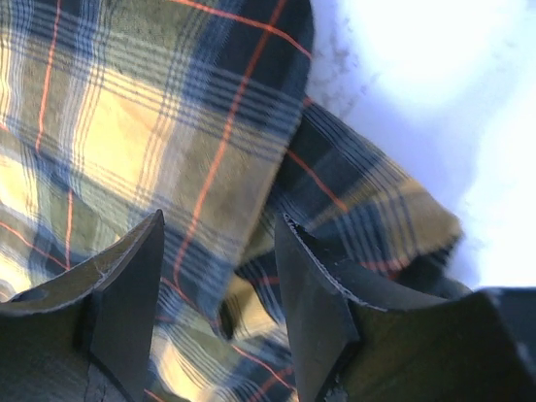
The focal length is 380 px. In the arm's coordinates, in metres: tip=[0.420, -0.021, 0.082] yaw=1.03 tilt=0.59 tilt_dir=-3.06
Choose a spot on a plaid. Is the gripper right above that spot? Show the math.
Plaid: at (107, 81)
Where the gripper would land: (229, 208)
Offset right in the image ~ -0.066 m
Offset up in the image ~ 0.047 m
Image right, in the arm's axes = (cos(yaw), sin(yaw)) = (cos(1.03), sin(1.03)) = (0.515, 0.857)
Image up, in the arm's axes = (-sin(yaw), cos(yaw)) = (-0.857, 0.515)
Move = offset right * image right + offset up * image up = -0.066 * (0.515, 0.857) + 0.047 * (-0.857, 0.515) = (-0.074, -0.032) m
Goal = tip + move = (0.420, -0.021) + (-0.074, -0.032) = (0.346, -0.053) m
Length of the move = sqrt((-0.074)**2 + (-0.032)**2) = 0.081 m
Lined up (within 0.02 m)? 0.081 >= 0.02, so no
